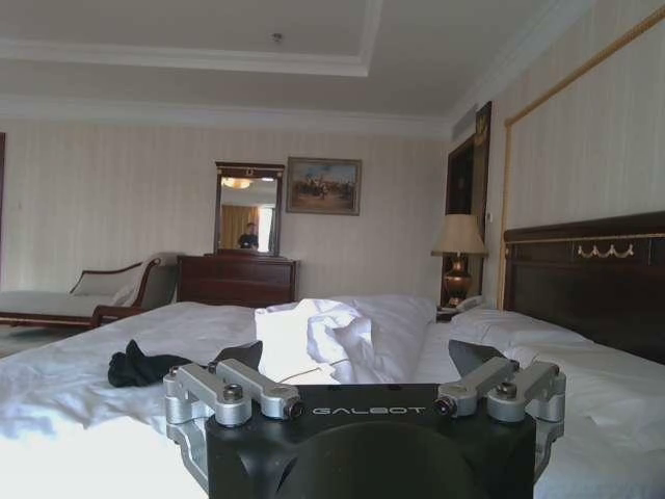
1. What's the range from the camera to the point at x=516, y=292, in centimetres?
257.5
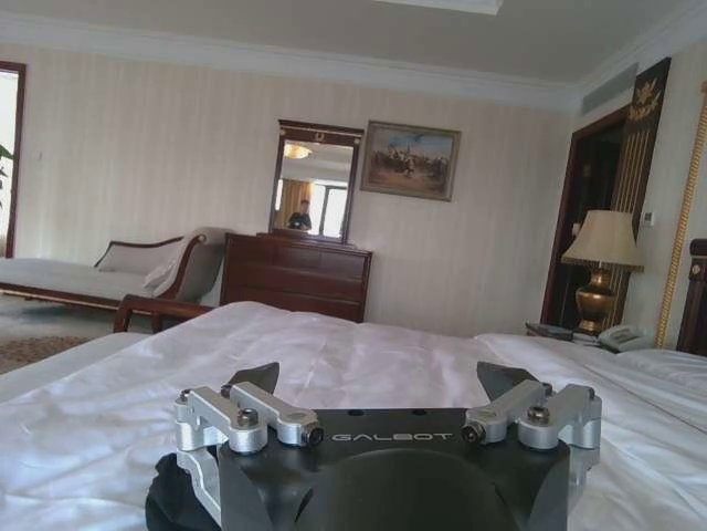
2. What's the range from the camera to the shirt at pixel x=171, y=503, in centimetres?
50.5
